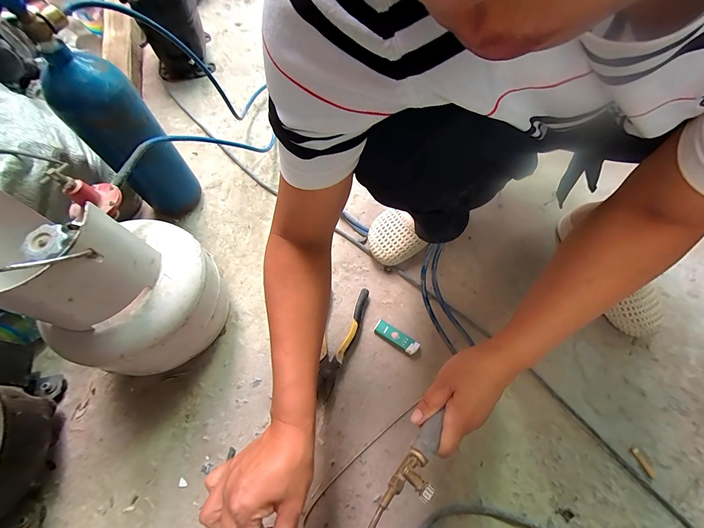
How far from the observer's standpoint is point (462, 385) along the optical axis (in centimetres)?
32.0

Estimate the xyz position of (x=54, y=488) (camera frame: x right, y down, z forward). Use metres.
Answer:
(-0.422, 0.317, 0.428)

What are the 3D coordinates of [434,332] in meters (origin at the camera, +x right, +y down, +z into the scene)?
(0.146, 0.120, 0.531)

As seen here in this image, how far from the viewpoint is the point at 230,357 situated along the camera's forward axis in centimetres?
50.3

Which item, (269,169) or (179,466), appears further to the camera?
(269,169)

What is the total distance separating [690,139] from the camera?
224mm

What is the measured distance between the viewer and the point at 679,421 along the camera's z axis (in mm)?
483

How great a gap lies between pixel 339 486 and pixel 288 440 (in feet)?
0.66

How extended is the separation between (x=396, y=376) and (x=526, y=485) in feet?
0.78

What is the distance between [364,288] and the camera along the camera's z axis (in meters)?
0.55

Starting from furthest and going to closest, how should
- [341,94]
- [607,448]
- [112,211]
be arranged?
[607,448], [112,211], [341,94]

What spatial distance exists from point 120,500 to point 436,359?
0.50m

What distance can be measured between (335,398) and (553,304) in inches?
13.37

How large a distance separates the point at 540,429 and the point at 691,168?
42.0 cm

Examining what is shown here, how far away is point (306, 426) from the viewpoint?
1.016 ft

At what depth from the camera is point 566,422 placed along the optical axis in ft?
1.58

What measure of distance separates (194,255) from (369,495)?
419 millimetres

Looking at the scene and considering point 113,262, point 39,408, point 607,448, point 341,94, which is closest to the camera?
point 341,94

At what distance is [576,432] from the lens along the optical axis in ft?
1.55

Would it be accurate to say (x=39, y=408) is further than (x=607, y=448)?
No

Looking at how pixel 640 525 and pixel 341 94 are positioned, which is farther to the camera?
pixel 640 525

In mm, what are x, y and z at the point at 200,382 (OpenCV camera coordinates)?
(-242, 188, 482)

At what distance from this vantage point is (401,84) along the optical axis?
174mm
